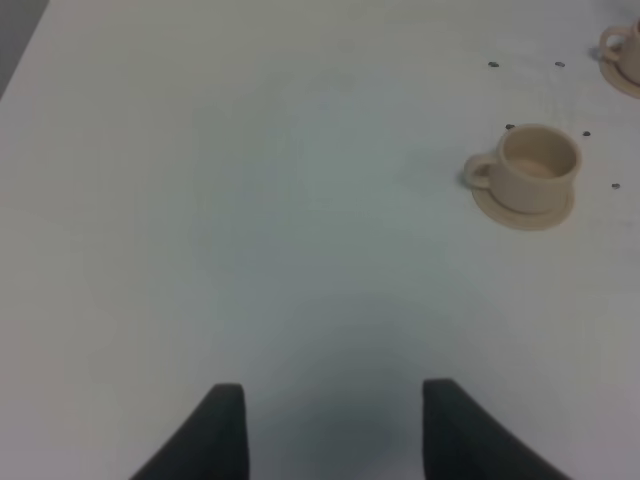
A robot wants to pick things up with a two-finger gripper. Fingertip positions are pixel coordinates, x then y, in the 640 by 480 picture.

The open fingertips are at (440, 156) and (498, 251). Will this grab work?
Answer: No

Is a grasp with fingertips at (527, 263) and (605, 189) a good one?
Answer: No

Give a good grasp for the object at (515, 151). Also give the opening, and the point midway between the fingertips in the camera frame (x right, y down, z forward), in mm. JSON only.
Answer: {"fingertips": [[449, 161], [581, 206]], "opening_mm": 87, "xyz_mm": [122, -40, 395]}

